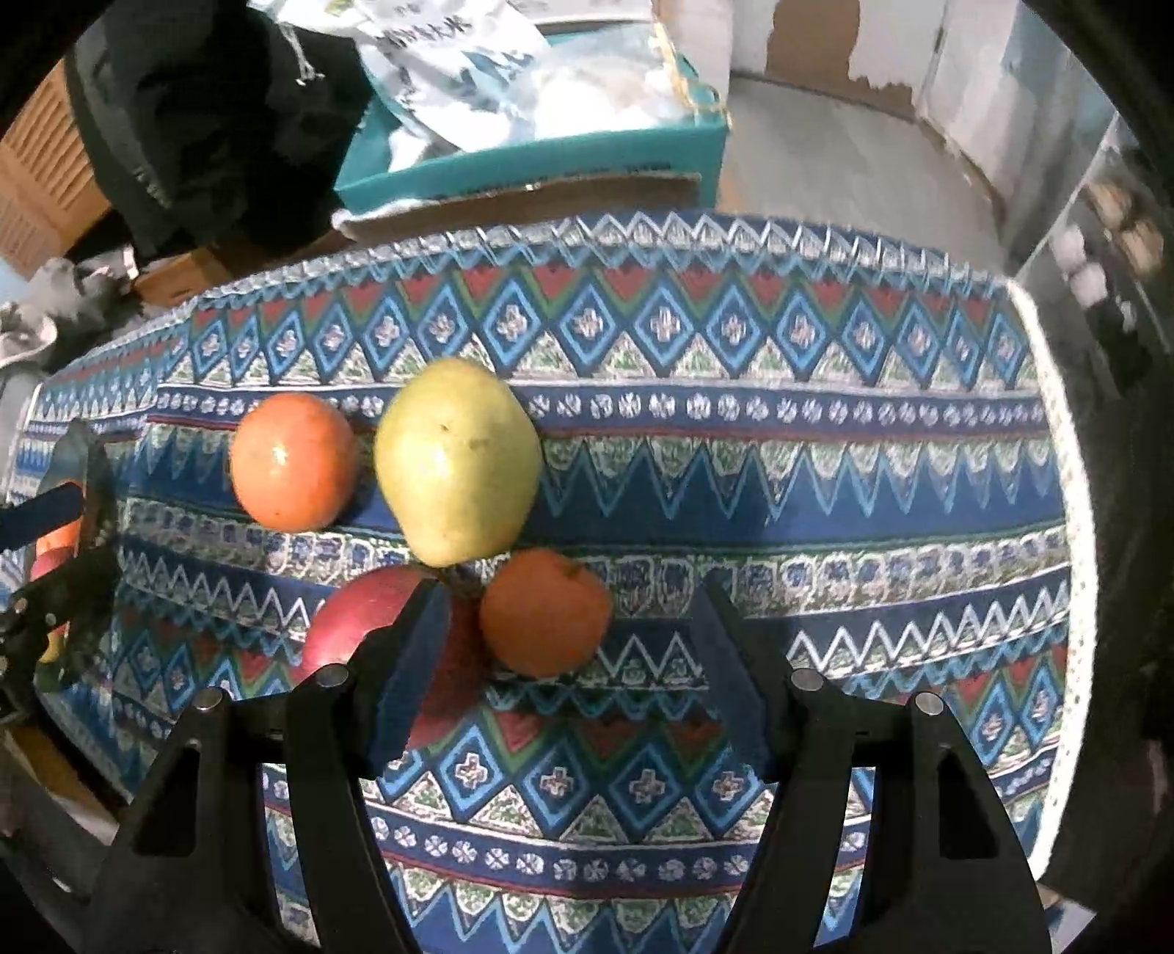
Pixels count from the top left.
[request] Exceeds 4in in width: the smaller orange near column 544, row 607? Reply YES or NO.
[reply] NO
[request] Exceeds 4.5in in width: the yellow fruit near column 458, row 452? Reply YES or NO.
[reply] NO
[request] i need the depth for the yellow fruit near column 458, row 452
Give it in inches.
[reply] 5.7in
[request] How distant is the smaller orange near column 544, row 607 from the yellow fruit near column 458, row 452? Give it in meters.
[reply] 0.058m
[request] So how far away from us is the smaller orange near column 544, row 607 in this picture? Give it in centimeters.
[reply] 14.4cm
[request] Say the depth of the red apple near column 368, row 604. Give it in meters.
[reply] 0.135m
